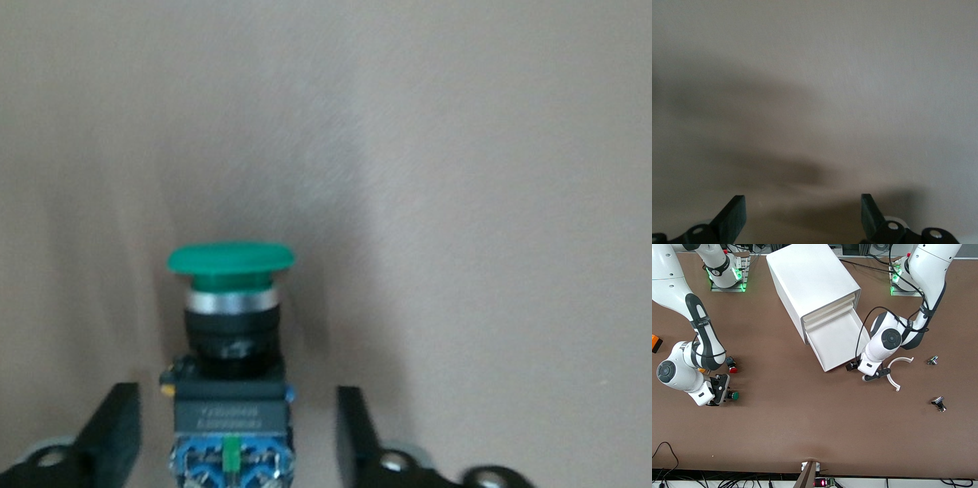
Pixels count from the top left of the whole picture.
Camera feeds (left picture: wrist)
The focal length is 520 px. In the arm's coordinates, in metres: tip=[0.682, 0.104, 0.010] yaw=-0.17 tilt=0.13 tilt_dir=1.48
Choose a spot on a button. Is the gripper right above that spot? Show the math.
Button: at (229, 404)
Where the gripper would land: (241, 412)
Error right in the image ~ -0.002 m
Error up in the image ~ 0.007 m
Image right, in the arm's axes = (cos(yaw), sin(yaw)) = (cos(-0.17), sin(-0.17)) = (0.986, -0.169)
Image up, in the arm's axes = (-sin(yaw), cos(yaw)) = (0.169, 0.986)
Move = error right * image right + error up * image up = -0.002 * (0.986, -0.169) + 0.007 * (0.169, 0.986) = (-0.001, 0.007) m
New position = tip + move = (0.682, 0.104) + (-0.001, 0.007) = (0.681, 0.111) m
Distance to move = sqrt((-0.001)**2 + 0.007**2) = 0.007 m
Lined up (within 0.02 m)? 0.007 < 0.02, so yes
